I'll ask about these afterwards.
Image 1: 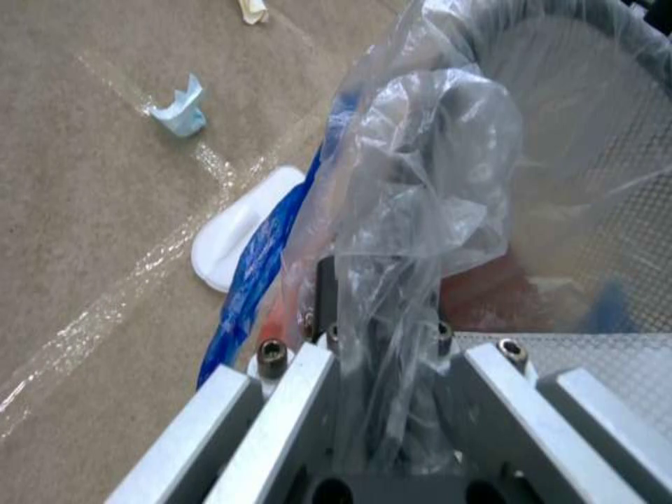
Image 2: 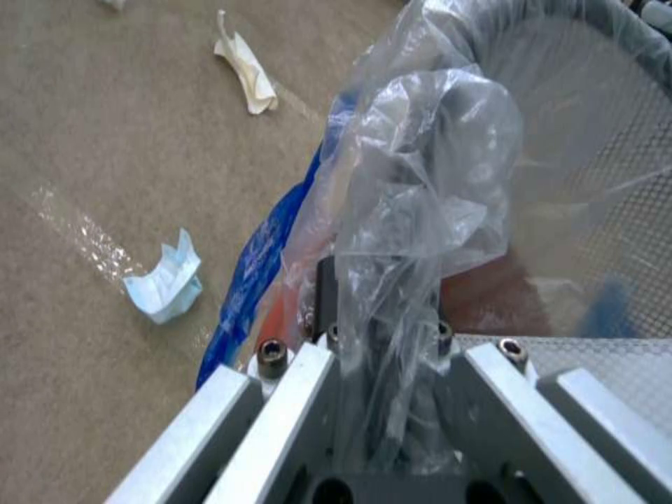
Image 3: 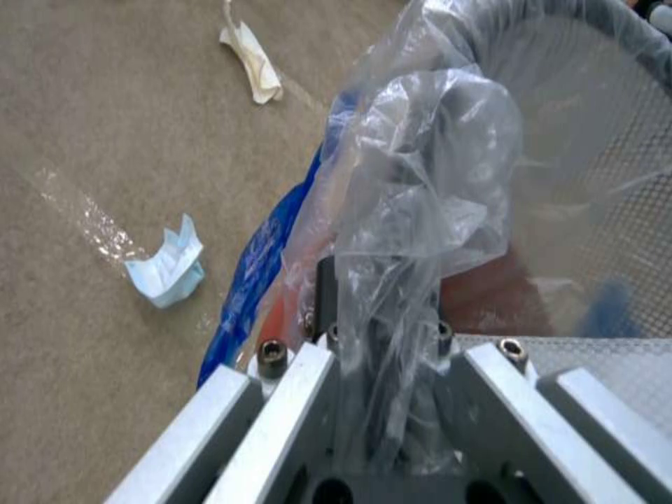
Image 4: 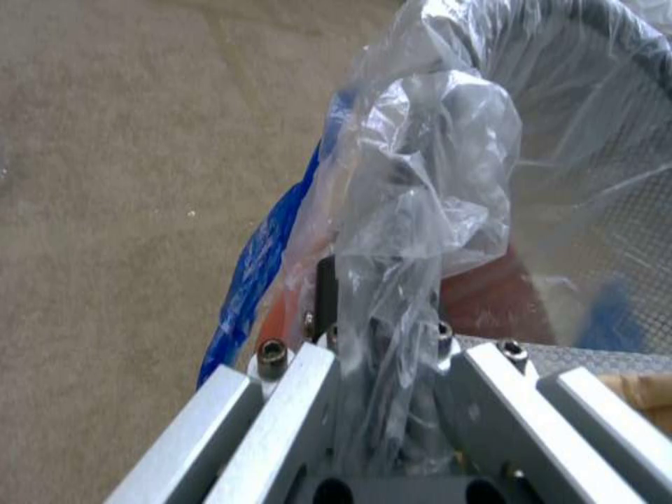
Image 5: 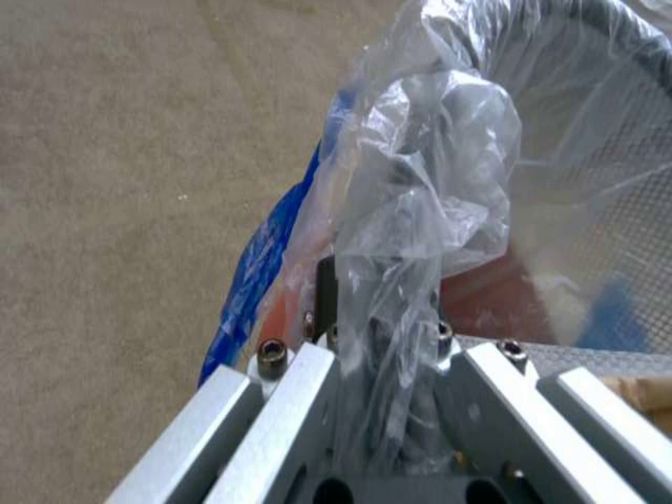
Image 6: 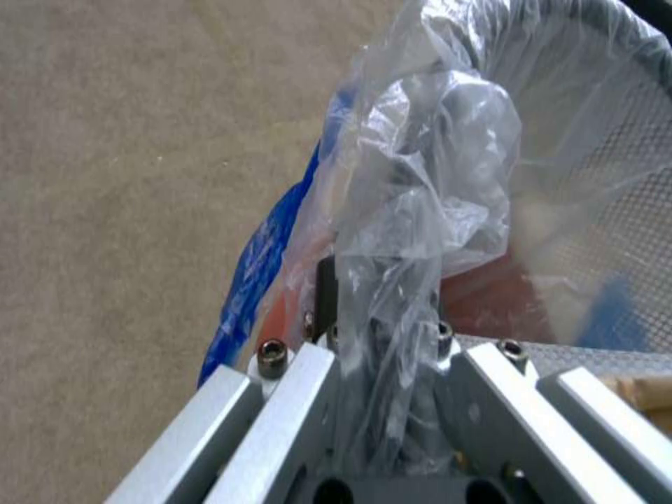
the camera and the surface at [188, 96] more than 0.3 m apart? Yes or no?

yes

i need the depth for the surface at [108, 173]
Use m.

approx. 0.473 m

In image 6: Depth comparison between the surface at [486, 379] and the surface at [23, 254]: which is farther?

the surface at [23, 254]

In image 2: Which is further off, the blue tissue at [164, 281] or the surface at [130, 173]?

the surface at [130, 173]

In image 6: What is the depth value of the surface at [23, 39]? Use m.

approx. 0.537 m

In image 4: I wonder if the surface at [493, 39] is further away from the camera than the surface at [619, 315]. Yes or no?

no

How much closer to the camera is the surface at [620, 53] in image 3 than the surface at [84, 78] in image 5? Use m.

0.466 m

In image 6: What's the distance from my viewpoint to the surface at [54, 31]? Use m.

approx. 0.569 m

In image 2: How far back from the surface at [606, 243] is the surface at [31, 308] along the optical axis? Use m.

approx. 0.230 m

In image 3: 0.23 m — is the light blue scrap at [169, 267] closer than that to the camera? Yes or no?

no

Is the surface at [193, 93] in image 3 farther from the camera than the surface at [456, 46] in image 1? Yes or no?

yes

